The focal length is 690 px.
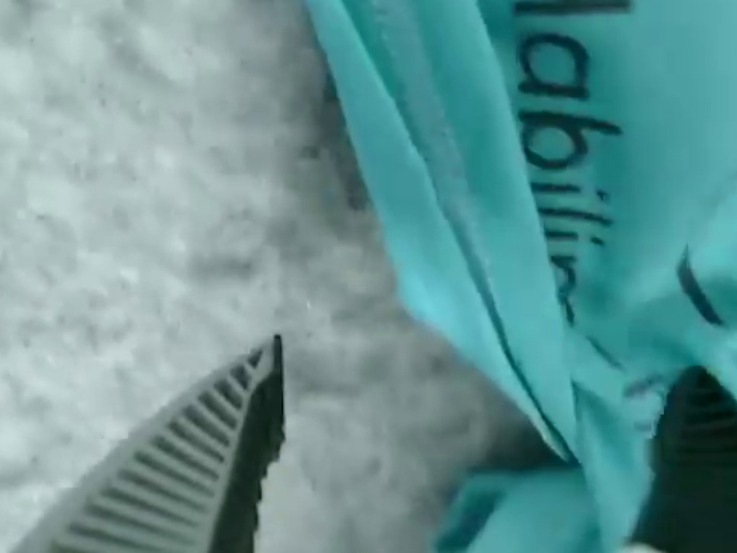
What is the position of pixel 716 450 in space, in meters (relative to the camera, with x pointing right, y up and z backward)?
(0.049, -0.024, -0.102)

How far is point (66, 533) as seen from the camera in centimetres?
8.3

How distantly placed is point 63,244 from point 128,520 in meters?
0.08

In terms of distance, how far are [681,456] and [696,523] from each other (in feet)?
0.05

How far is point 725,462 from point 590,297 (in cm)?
7.1

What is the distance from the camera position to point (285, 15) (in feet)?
0.41

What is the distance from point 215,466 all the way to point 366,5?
8.2cm

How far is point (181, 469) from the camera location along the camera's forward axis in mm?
95

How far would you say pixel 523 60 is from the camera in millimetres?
142

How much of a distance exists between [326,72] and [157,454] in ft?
0.25

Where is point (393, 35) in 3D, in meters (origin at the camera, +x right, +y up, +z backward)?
(0.005, 0.044, -0.126)

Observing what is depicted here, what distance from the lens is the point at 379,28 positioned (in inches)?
4.93

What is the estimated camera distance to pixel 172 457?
0.319 ft

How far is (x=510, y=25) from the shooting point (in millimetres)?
137

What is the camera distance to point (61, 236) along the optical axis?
0.14 metres

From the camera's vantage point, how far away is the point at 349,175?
0.14 metres

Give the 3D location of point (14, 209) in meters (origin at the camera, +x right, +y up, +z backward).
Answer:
(-0.073, 0.014, -0.139)
